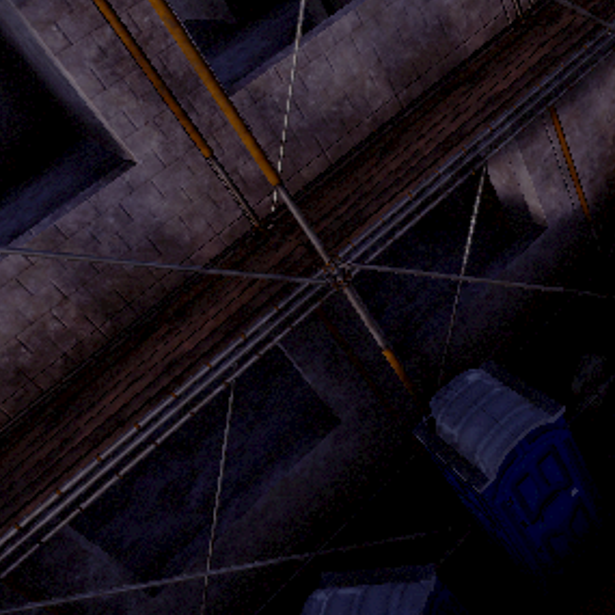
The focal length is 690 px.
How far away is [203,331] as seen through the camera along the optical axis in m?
6.29

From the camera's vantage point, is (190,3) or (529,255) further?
(190,3)

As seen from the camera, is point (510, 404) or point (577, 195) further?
point (577, 195)

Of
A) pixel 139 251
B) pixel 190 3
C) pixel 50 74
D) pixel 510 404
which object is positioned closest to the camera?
pixel 510 404

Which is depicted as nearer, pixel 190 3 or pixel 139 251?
pixel 139 251

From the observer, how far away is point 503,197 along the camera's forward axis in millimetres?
10738

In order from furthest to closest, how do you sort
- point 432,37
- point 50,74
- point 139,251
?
point 50,74
point 432,37
point 139,251

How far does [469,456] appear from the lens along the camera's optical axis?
6.40 metres

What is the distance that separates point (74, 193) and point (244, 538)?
5699 mm

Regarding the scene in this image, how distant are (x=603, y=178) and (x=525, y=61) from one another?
11.2 feet

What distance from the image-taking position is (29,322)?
6.80m

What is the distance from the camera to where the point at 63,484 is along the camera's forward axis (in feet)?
18.2

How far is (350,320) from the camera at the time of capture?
8.39m

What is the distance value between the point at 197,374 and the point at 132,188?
210 centimetres

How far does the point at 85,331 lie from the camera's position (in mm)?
7049

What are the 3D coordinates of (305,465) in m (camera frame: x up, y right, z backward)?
(-1.97, 0.04, -8.77)

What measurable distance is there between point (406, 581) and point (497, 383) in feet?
6.87

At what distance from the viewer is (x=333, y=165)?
7367 mm

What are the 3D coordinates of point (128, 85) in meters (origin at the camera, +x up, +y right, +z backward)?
(1.98, -1.52, -6.51)

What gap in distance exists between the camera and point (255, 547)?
882cm

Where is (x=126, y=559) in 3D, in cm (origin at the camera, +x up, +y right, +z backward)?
(-369, -253, -1071)

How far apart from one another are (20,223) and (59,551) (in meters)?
5.39

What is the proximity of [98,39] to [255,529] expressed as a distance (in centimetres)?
570
